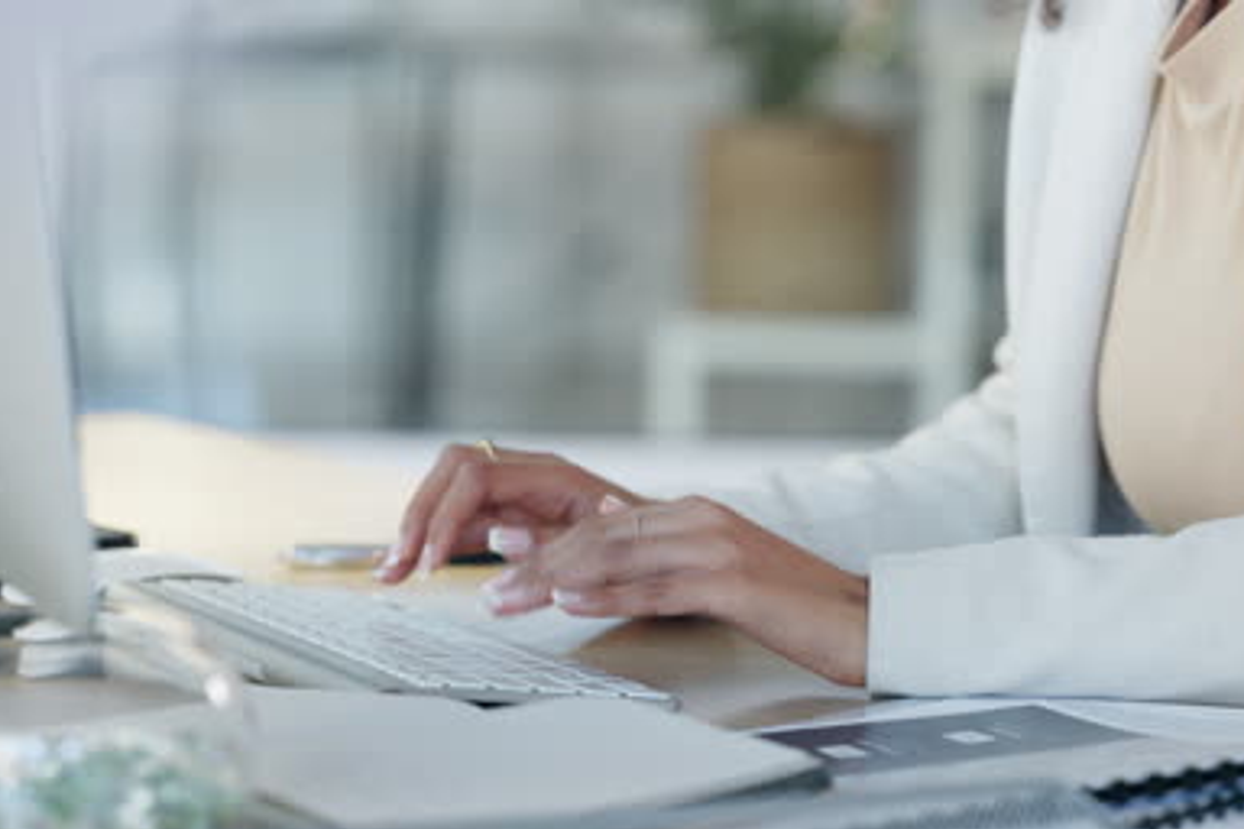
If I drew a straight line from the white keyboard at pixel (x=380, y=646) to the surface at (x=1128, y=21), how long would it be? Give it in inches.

24.4 inches

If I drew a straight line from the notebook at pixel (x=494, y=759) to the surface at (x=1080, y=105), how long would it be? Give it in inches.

29.6 inches

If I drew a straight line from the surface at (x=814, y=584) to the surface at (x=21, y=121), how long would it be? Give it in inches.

16.7 inches

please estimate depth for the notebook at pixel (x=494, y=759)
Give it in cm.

106.8 centimeters

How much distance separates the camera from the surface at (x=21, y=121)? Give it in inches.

41.3 inches

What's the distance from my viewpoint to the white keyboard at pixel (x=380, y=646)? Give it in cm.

128.5 centimeters

